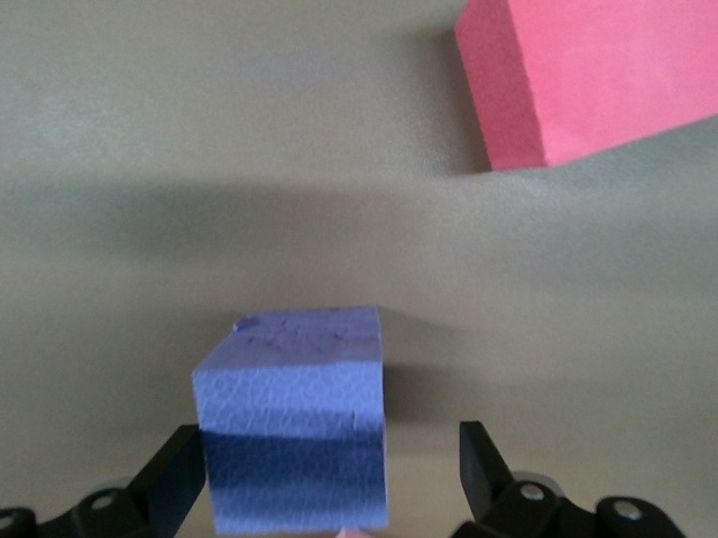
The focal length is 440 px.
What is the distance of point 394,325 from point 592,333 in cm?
8.9

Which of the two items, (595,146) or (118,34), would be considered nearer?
(595,146)

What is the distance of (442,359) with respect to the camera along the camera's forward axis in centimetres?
19.6

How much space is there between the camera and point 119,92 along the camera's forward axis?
0.177m

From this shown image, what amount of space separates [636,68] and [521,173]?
68mm

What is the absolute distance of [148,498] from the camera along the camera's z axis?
0.364 ft

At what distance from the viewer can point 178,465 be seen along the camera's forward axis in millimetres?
127

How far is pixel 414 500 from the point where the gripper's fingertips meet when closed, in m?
0.078

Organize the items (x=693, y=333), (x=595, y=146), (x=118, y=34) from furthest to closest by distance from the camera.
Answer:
(x=693, y=333)
(x=118, y=34)
(x=595, y=146)

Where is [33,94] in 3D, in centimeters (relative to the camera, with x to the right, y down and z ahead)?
(-13.6, -7.3, 17.8)

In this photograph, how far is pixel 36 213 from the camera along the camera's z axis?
0.611ft

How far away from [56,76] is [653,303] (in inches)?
10.71

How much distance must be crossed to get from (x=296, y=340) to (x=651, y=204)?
15.9 centimetres

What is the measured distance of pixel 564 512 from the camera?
0.328 ft

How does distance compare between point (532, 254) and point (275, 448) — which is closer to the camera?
point (275, 448)

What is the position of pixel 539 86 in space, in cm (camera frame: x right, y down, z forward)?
(4.8, -5.0, 11.6)

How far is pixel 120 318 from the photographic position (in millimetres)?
194

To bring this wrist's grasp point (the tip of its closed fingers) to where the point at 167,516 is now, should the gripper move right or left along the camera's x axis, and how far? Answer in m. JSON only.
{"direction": "left", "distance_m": 0.043}

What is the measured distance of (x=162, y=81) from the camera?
0.176m

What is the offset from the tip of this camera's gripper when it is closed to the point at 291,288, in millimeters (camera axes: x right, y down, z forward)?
(-20, -52, 27)

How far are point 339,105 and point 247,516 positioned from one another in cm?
15.4

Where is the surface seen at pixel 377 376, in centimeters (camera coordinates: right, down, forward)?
(0.5, 3.2, 13.0)

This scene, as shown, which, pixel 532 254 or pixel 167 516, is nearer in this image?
pixel 167 516

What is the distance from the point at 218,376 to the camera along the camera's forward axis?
0.132 meters

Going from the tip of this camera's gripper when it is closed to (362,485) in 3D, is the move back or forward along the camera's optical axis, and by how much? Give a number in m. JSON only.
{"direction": "back", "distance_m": 0.028}

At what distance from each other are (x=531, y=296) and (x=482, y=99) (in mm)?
86

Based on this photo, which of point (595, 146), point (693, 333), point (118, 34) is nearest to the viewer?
point (595, 146)
